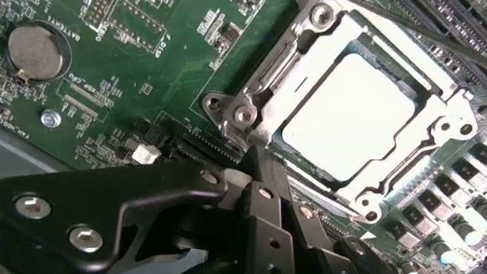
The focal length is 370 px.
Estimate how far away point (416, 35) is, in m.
0.142
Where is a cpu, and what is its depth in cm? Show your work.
Location: (348, 120)
Edges: (314, 164), (388, 78)
Span in pixels = sqrt((388 - 314)**2 + (164 - 78)**2) = 113 px
True span ~ 4.5 cm
Depth = focal length * true span / span in pixels = 370 * 4.5 / 113 = 14.7 cm
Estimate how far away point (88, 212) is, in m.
0.077
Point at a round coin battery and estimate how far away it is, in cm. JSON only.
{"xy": [35, 51], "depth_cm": 14.0}
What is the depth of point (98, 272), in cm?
6.7
